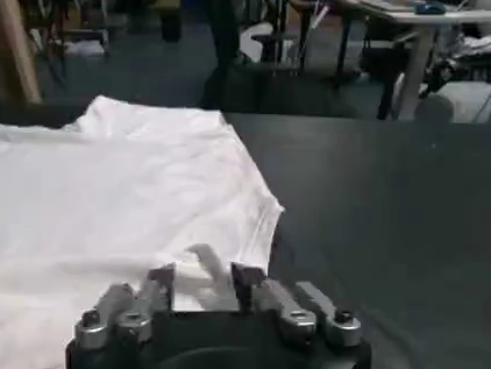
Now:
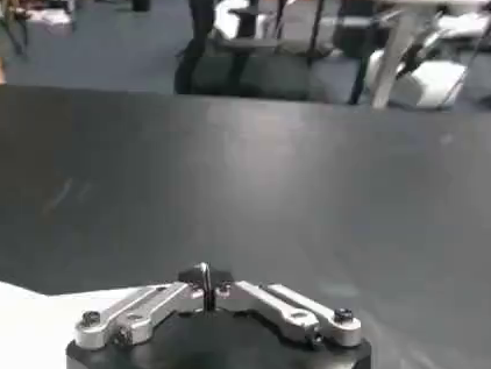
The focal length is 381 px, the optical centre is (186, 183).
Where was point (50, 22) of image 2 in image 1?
[86, 53]
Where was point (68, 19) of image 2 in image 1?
[102, 50]
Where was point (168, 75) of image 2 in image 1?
[196, 99]
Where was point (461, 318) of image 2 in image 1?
[416, 282]
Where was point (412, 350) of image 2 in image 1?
[368, 303]
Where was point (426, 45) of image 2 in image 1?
[451, 66]
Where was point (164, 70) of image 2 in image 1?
[192, 96]
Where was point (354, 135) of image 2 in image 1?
[348, 142]
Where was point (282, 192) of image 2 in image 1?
[275, 187]
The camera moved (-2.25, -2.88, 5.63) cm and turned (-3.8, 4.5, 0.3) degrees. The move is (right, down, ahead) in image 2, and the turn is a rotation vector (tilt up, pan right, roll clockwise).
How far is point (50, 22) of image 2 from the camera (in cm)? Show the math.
In image 1: (86, 53)
Lens distortion: small
Without the rotation = (86, 53) rotated by (3.8, -4.5, -0.3) degrees = (49, 21)
Shift in x = 49 - 50 = -1 px, too small to triangulate
Depth ~ 389.4 cm
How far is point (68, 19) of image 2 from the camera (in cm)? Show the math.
In image 1: (102, 50)
Lens distortion: small
Without the rotation = (102, 50) rotated by (3.8, -4.5, -0.3) degrees = (67, 18)
Shift in x = 67 - 68 = -1 px, too small to triangulate
Depth ~ 390.2 cm
